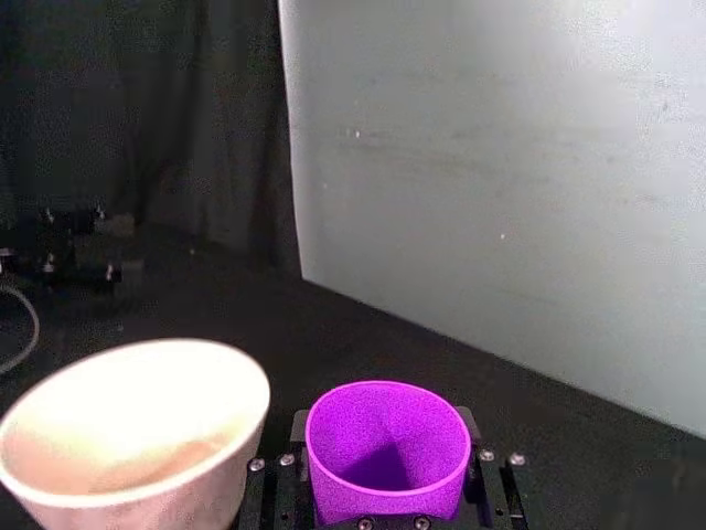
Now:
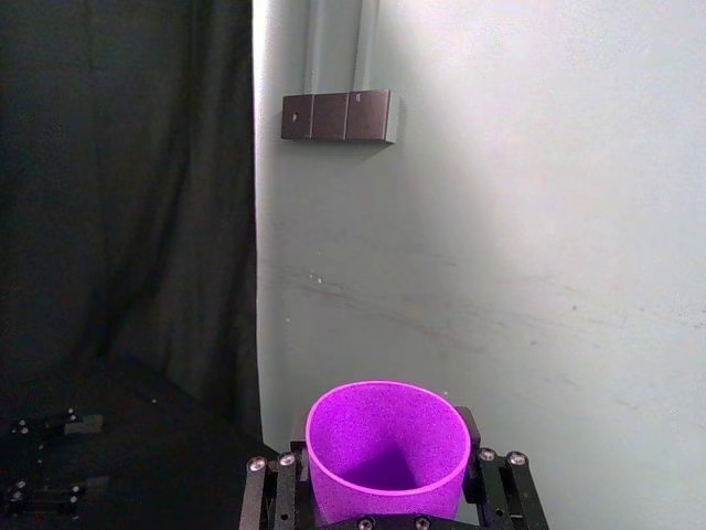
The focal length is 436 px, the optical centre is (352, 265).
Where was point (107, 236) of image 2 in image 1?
[127, 89]
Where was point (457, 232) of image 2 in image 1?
[517, 42]
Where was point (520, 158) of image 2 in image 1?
out of view
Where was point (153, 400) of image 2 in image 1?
[191, 251]
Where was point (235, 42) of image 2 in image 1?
out of view
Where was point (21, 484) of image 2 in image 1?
[51, 257]
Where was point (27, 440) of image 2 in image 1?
[54, 226]
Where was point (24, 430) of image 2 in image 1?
[51, 217]
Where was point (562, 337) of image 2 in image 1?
[646, 147]
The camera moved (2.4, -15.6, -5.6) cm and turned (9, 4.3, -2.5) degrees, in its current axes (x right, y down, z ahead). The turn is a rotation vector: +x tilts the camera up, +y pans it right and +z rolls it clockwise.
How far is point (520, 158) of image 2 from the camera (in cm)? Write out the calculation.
Same point in image 1: out of view, so can't triangulate
Depth ≈ 67.1 cm
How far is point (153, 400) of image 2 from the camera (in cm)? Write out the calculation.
Same point in image 1: (191, 251)
Lens distortion: small
Corrected for the turn = (191, 251) rotated by (-9, -4.3, 2.5) degrees = (151, 312)
Shift in y = 312 - 400 = -88 px
Pixels from centre = 312 - 265 = 47 px
Depth = (focal length · move down - pixels from centre · move ahead) / shift = (436 · (-15.6) - 47 · (-5.6)) / (-88) = (-6801.6 - (-263.2)) / (-88) = -6538.4 / (-88) = 74.3 cm
